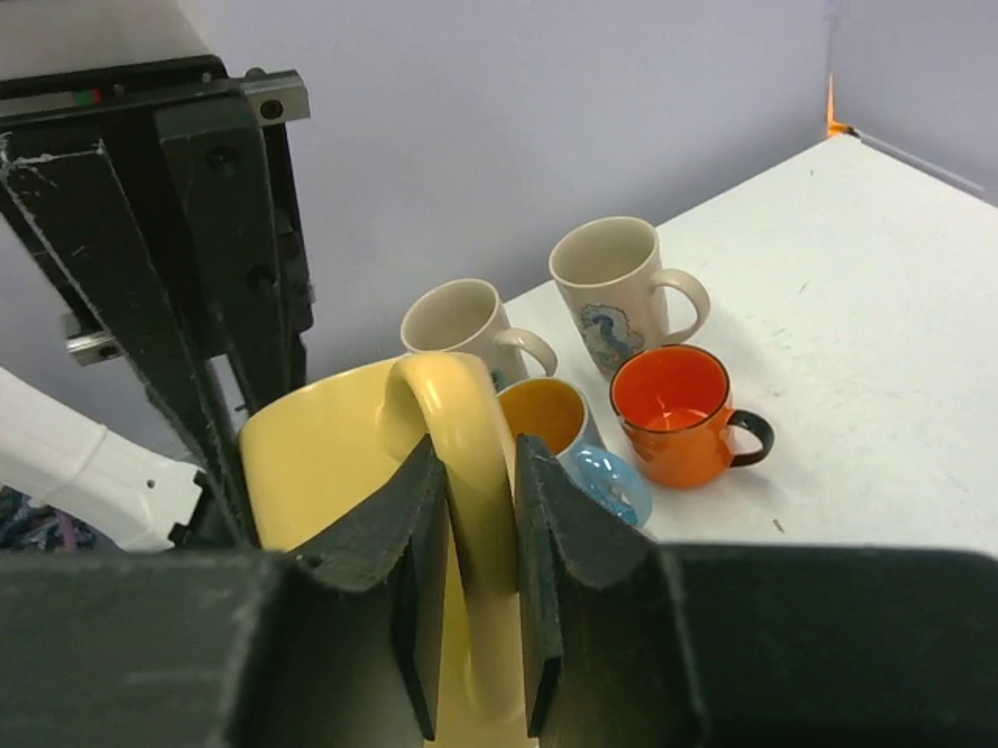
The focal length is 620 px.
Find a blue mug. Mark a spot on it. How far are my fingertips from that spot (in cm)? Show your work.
Where the fingertips would meet: at (483, 449), depth ≈ 14.9 cm
Blue mug: at (546, 409), depth ≈ 49.4 cm
Forward = object depth - fingertip depth = 49.4 - 14.9 = 34.5 cm
Right of the fingertips ≈ 4.4 cm
Down from the fingertips ≈ 1.1 cm
Distance = sqrt(forward^2 + right^2 + down^2) = sqrt(34.5^2 + 4.4^2 + 1.1^2) = 34.8 cm
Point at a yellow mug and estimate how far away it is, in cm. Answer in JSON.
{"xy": [362, 419], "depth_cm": 15.5}
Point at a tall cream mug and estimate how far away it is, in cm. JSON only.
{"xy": [459, 318], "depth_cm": 56.1}
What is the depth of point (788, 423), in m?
0.500
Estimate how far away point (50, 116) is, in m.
0.132
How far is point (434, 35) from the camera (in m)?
0.584
